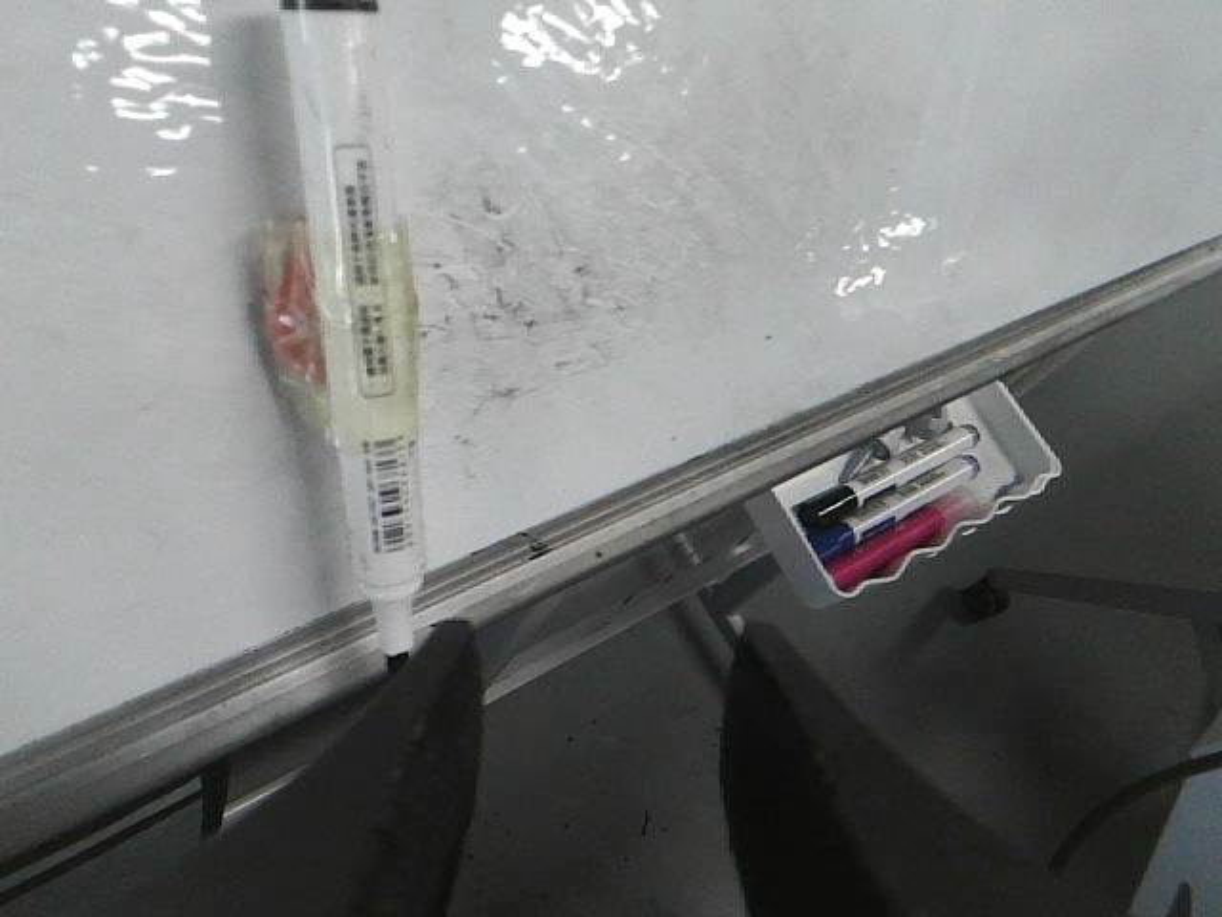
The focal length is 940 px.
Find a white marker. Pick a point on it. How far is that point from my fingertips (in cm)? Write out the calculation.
Where the fingertips would meet: pixel (608, 687), depth ~ 11.6 cm
White marker: pixel (358, 239), depth ~ 16.4 cm
Forward = object depth - fingertip depth = 16.4 - 11.6 = 4.8 cm
Right of the fingertips ~ -4.4 cm
Down from the fingertips ~ -6.4 cm
Total distance = sqrt(forward**2 + right**2 + down**2) = sqrt(4.8**2 + (-4.4)**2 + (-6.4)**2) = 9.1 cm
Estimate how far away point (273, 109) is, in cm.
17.3
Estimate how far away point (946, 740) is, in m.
1.304
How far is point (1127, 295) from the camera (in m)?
0.408
